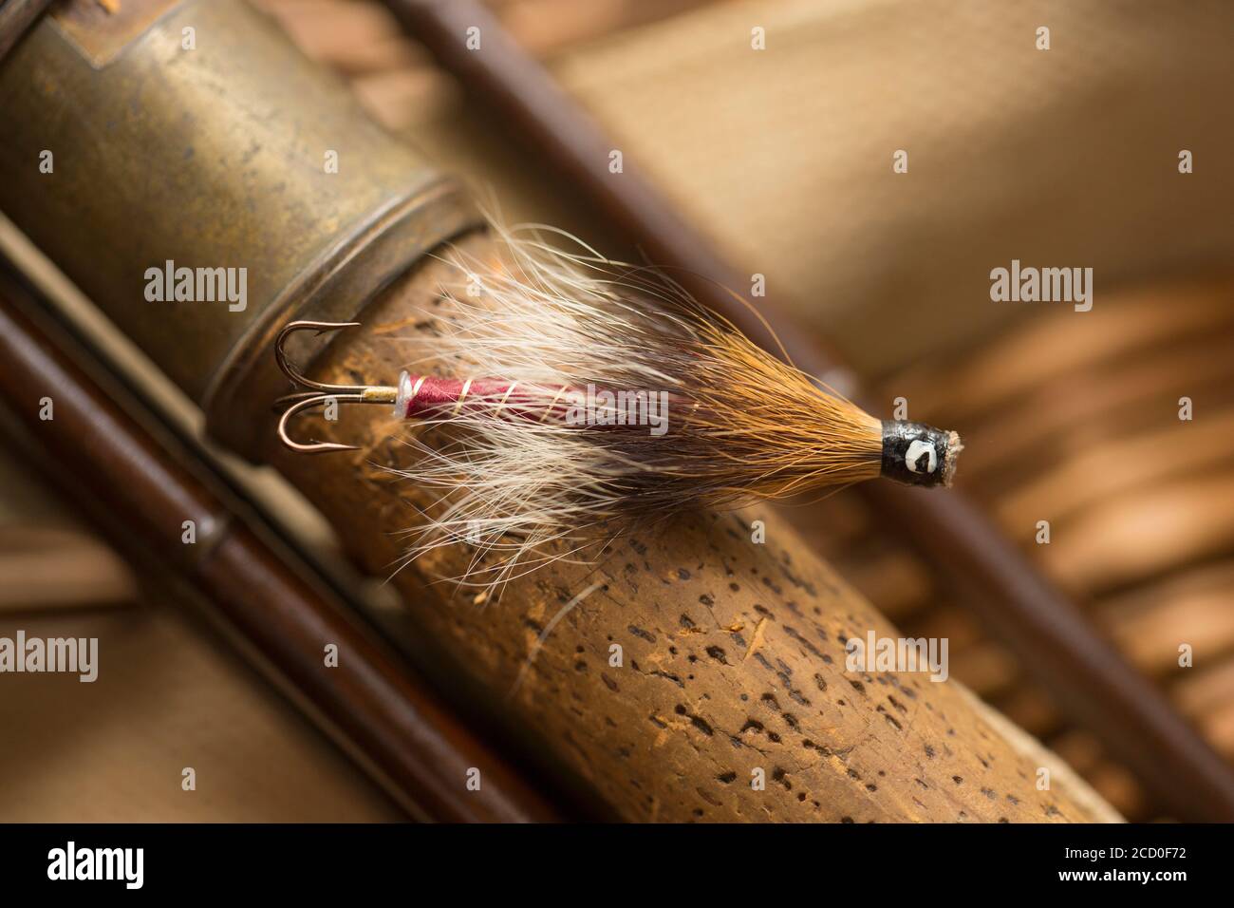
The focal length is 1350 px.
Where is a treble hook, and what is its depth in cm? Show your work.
Pixel: (321, 388)
Opposite edges: (299, 321), (341, 450)
Size in the image = sqrt((341 - 299)**2 + (450 - 321)**2) = 136 px
Actual size ~ 1.0 cm
Distance from the camera = focal length * actual size / size in the image = 1350 * 1.0 / 136 = 9.9 cm
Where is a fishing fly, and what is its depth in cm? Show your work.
Pixel: (601, 407)
Opposite edges: (285, 373), (957, 443)
Size in the image = sqrt((957 - 285)**2 + (443 - 373)**2) = 676 px
Actual size ~ 5.3 cm
Distance from the camera = focal length * actual size / size in the image = 1350 * 5.3 / 676 = 10.6 cm
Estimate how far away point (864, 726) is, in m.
0.108
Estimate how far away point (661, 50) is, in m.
0.151
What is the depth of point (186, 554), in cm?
12.2
